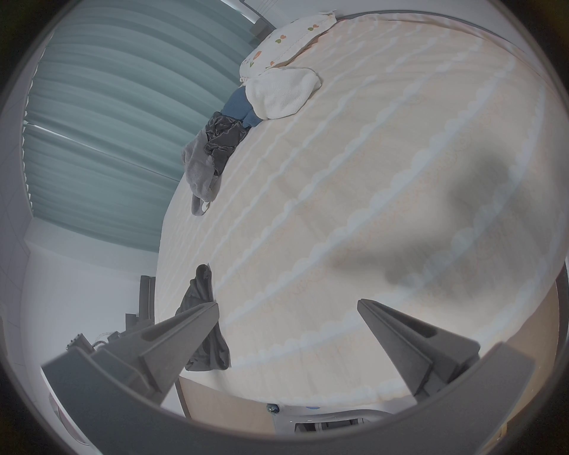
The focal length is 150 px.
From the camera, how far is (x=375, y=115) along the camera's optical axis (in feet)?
0.481

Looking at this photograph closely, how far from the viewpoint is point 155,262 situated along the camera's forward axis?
216.5cm

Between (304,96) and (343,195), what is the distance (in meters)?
0.230

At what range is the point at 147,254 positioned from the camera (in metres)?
2.114

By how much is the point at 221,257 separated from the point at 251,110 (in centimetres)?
35.0

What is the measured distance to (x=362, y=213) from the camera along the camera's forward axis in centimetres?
14.0

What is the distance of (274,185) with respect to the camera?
0.242 m

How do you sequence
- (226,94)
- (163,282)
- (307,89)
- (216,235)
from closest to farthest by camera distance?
1. (307,89)
2. (216,235)
3. (163,282)
4. (226,94)

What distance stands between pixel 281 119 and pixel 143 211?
2.279m

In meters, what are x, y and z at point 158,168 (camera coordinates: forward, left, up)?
(1.284, 1.342, 0.636)

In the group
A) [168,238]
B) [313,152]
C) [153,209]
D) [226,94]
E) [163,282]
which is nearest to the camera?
[313,152]

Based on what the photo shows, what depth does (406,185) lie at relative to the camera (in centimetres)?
11.5

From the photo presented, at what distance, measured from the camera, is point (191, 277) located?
1.353ft

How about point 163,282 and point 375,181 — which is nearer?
point 375,181

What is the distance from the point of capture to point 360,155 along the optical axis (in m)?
0.154

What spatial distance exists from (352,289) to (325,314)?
0.126ft

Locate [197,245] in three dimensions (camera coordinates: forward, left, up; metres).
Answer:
(0.422, 0.259, -0.052)

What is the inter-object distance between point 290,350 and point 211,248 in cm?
28.7

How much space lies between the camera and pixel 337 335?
0.125 meters

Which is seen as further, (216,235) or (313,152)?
(216,235)

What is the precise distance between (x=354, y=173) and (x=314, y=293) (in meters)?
0.136

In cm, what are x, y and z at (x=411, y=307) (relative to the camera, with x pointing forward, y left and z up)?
(9.3, -10.2, -6.4)

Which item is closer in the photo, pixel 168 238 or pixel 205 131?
pixel 205 131
